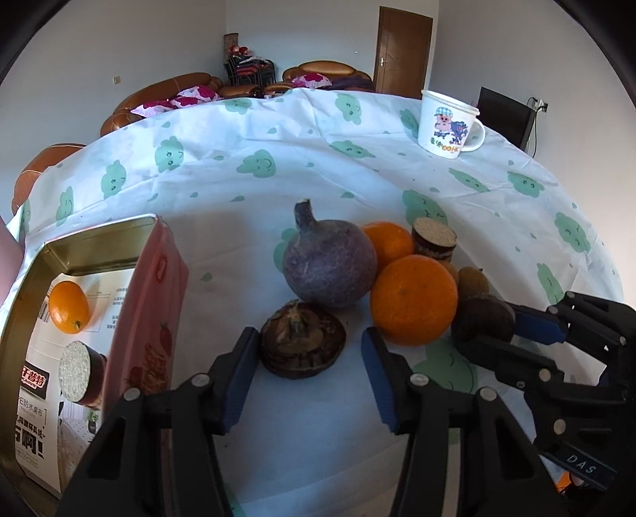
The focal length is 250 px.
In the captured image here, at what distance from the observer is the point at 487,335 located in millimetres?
97

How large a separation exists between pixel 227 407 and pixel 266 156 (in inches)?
10.56

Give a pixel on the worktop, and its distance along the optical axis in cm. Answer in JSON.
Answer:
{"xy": [398, 175], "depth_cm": 24.4}

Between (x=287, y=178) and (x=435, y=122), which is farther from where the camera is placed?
(x=435, y=122)

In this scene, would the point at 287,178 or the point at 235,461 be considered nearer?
the point at 235,461

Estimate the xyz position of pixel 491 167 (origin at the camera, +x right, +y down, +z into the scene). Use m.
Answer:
(0.291, -0.170, 0.286)

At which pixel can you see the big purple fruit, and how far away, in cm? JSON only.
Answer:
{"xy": [329, 265], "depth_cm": 11.0}

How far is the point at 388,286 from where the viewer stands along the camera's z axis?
0.366 ft

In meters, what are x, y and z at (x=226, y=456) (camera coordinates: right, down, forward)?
(-0.039, 0.085, 0.084)

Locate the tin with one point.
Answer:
(95, 243)

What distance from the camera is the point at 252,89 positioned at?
2.566 meters

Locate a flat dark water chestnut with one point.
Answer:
(303, 338)

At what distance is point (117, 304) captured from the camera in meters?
0.130

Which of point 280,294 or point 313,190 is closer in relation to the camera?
point 280,294

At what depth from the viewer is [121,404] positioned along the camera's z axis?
0.175ft

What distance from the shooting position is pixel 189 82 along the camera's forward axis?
2073mm

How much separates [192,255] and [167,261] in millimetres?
41

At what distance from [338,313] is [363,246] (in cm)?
4.3

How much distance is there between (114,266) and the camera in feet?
0.488

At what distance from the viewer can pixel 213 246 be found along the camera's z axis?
168 mm

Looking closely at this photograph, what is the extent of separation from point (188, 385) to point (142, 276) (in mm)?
59
